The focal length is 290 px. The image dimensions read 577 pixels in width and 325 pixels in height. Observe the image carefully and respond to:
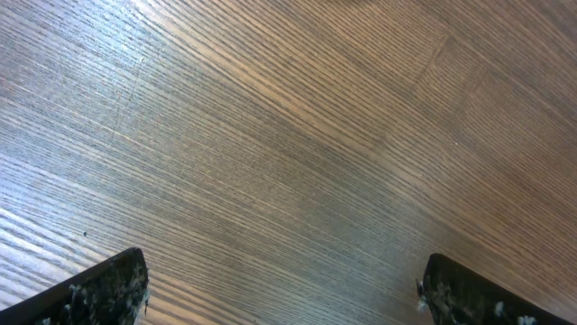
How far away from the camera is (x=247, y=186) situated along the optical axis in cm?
18.0

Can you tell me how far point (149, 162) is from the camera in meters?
0.168

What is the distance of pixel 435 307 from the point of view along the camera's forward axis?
0.089 meters

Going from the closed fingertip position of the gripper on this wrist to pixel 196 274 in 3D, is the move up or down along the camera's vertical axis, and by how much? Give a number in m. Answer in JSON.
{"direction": "down", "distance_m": 0.036}

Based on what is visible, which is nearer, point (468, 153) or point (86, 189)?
point (86, 189)

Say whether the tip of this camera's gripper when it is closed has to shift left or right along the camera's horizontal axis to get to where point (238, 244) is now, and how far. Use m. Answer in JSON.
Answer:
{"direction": "left", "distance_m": 0.031}

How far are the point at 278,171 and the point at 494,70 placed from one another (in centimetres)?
16.4

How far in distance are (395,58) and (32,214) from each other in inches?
9.12

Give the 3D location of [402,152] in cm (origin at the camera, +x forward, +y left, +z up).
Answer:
(19.5, -7.6, 0.8)

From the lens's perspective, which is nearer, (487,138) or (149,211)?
(149,211)

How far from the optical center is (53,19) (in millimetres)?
149

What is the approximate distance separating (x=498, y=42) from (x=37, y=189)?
0.979ft

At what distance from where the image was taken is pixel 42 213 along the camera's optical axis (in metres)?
0.161

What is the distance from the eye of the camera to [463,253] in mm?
217

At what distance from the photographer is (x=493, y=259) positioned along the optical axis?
22.3cm

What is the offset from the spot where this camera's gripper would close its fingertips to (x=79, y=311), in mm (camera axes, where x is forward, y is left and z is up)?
(-29, 47, 0)

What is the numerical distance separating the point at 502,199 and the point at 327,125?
0.485ft

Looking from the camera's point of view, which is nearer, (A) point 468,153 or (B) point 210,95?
(B) point 210,95

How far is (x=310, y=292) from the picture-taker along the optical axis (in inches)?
7.83

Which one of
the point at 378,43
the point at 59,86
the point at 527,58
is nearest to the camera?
the point at 59,86

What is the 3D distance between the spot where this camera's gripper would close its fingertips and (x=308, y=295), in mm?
119

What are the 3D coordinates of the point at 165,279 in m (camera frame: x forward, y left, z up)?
(0.180, 0.077, -0.072)

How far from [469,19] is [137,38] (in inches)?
8.07

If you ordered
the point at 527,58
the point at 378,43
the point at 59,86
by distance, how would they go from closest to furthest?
the point at 59,86, the point at 378,43, the point at 527,58

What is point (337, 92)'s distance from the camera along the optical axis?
0.595 feet

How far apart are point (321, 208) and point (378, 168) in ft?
0.152

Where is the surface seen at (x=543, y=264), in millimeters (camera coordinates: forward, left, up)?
(232, -204, -81)
